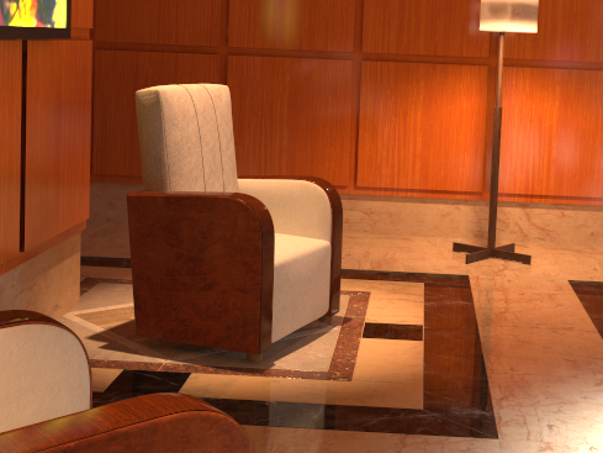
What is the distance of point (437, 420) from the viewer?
3453mm

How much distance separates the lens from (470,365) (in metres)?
4.02

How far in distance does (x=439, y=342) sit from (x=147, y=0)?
3.17 meters

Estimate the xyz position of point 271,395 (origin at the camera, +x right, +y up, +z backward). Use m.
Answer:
(-0.09, -0.55, -3.66)

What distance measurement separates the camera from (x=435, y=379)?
3.86 meters

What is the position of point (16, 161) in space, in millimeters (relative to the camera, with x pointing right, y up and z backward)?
(-980, 229, -3841)

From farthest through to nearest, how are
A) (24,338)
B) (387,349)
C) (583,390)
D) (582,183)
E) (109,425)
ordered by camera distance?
(582,183), (387,349), (583,390), (24,338), (109,425)

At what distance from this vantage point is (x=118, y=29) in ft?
21.5

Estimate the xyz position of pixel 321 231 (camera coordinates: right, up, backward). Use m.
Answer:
(0.08, -0.02, -4.46)

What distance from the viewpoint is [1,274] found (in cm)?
384

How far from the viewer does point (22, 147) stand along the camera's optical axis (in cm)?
399

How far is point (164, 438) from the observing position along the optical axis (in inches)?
66.9

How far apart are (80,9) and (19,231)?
102 cm

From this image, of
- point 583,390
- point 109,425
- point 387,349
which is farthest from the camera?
point 387,349

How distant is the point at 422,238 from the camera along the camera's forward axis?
652 cm

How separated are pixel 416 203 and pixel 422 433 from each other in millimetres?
3335

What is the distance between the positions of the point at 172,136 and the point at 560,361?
1.69 metres

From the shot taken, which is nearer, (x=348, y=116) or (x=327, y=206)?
(x=327, y=206)

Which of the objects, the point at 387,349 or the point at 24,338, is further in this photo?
the point at 387,349

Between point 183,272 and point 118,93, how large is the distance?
9.28 ft

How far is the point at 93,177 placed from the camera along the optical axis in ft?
22.1

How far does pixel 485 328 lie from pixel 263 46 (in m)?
2.63

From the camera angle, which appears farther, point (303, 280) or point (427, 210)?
point (427, 210)
